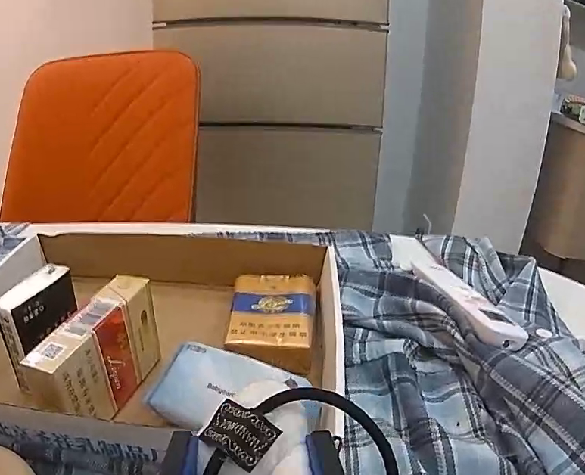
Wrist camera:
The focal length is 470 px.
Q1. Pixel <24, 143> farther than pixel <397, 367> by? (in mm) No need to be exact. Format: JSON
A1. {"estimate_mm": 397}

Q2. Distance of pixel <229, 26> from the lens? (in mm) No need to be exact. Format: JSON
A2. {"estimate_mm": 953}

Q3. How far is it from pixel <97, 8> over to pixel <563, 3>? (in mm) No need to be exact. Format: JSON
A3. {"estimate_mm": 1413}

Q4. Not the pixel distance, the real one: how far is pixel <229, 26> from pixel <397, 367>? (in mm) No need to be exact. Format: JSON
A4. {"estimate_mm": 901}

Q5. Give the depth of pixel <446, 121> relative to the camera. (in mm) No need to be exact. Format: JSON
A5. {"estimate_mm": 1296}

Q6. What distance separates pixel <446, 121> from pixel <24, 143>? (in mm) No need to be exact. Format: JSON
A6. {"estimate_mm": 1101}

